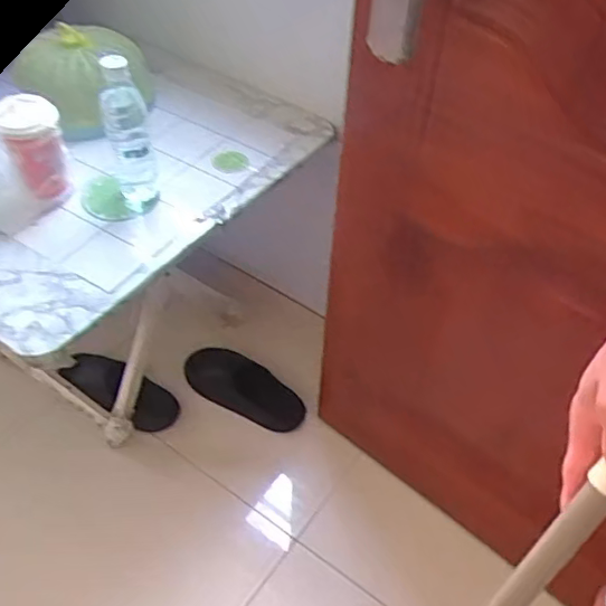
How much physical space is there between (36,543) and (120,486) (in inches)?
6.99

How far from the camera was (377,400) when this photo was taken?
1181 millimetres

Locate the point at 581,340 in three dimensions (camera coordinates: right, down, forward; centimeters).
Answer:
(34.6, 4.6, 80.0)

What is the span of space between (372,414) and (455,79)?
67.8 cm

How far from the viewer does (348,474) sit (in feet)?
4.20

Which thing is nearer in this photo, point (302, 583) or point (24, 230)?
point (24, 230)

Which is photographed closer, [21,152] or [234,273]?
[21,152]

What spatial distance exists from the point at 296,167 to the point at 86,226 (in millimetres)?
361

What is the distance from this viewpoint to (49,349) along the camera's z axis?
0.83 meters

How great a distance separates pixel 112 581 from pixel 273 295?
68.3 centimetres

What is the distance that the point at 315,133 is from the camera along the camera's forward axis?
1.16 metres

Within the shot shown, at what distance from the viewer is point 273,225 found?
3.502ft

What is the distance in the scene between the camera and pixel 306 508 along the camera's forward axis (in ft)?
4.08

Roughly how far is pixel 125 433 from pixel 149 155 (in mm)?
563

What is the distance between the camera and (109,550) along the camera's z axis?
3.868 ft

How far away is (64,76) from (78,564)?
0.84 meters

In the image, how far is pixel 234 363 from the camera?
142.0 cm

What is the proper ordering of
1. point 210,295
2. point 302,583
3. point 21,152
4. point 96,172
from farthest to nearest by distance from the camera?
point 210,295 > point 302,583 > point 96,172 > point 21,152

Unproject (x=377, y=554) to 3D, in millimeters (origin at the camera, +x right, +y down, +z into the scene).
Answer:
(138, 466, 1197)

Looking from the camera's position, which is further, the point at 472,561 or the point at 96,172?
the point at 472,561

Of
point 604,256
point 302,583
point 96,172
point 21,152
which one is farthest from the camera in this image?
point 302,583

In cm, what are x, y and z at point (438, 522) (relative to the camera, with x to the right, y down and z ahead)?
(25.7, 41.6, 122.1)

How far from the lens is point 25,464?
1346 mm
